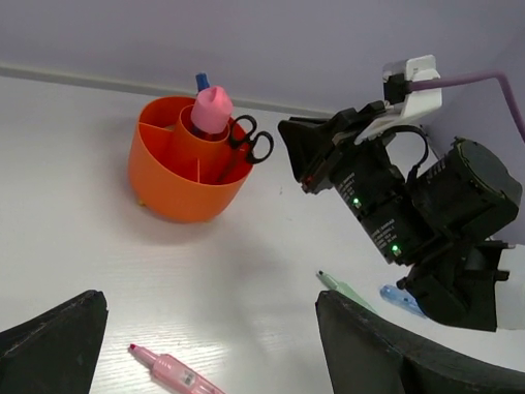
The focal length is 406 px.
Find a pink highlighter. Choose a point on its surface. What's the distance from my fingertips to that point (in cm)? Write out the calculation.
Where the fingertips would meet: at (210, 297), depth ≈ 14.9 cm
Pink highlighter: at (182, 379), depth ≈ 41.3 cm
Ahead = object depth − fingertip depth = 41.3 − 14.9 = 26.4 cm
Right of the fingertips ≈ -3.9 cm
Down from the fingertips ≈ 11.3 cm
Distance = √(ahead² + right² + down²) = √(26.4² + (-3.9)² + 11.3²) = 29.0 cm
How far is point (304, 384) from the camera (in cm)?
47.2
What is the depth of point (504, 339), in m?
0.648
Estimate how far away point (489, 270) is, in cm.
34.3
